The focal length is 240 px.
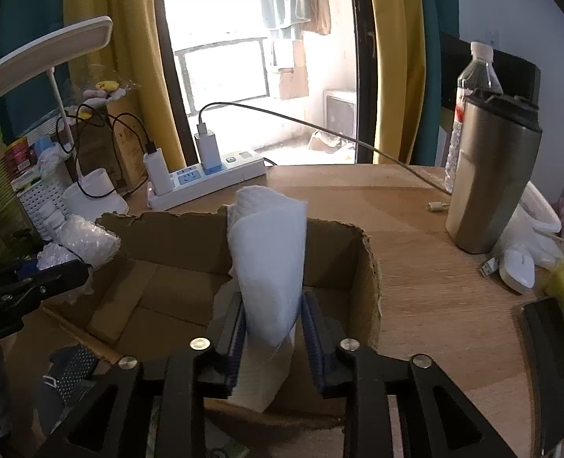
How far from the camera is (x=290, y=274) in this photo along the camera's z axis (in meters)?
0.110

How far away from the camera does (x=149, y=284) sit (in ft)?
0.721

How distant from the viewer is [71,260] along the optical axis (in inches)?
4.86

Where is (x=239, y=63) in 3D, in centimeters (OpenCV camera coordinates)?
(-31.7, -128.6, 155.2)

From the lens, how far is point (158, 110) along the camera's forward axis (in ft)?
1.408

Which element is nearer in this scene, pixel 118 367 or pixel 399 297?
pixel 118 367

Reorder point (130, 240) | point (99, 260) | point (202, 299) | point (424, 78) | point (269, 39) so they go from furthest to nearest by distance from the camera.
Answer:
point (269, 39) > point (424, 78) > point (130, 240) > point (202, 299) > point (99, 260)

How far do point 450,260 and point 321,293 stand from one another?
5.80 inches

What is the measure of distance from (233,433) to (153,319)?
124mm

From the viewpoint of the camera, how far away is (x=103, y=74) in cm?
31.6

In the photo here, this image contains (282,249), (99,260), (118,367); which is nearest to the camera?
(118,367)

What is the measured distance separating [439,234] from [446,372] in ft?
0.530

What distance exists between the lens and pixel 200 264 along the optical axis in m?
0.221

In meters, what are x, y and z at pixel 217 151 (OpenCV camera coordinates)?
(-0.099, -0.120, 0.353)

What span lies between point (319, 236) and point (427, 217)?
18.2cm

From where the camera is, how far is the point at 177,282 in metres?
0.221

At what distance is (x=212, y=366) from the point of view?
0.069m

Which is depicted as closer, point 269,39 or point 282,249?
point 282,249

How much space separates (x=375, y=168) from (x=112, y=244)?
1.223 ft

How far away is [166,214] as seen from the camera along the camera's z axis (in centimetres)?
19.6

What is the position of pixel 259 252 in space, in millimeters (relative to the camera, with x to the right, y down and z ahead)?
(-10, 10, 108)

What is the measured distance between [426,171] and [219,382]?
41.8 cm

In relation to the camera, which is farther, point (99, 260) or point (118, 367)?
point (99, 260)
